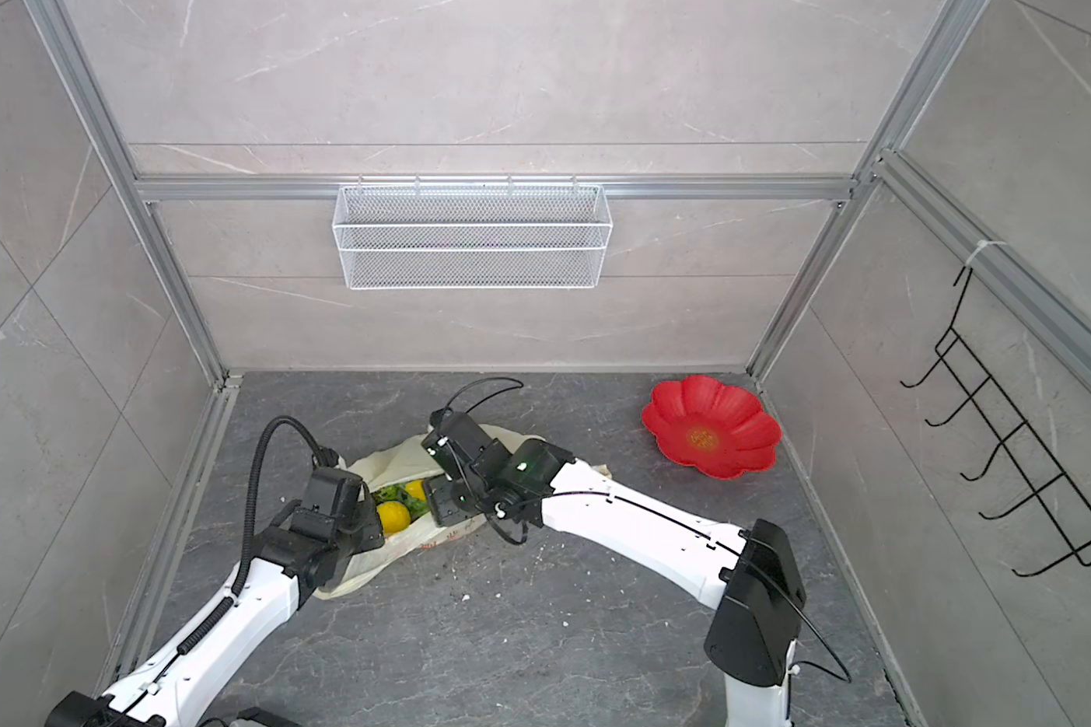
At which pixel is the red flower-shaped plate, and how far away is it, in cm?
(705, 423), 114.5 cm
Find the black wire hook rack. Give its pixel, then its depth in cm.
(1004, 426), 72.2 cm
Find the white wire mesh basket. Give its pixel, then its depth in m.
(381, 245), 0.955 m
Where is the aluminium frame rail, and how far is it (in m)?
(65, 41), 0.766 m
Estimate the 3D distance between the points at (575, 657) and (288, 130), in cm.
91.7
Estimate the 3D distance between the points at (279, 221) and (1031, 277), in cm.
105.9
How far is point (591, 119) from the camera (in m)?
0.866
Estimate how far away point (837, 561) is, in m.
1.006
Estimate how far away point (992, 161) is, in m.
0.731
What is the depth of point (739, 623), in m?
0.464
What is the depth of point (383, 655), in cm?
85.4
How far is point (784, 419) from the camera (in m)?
1.214
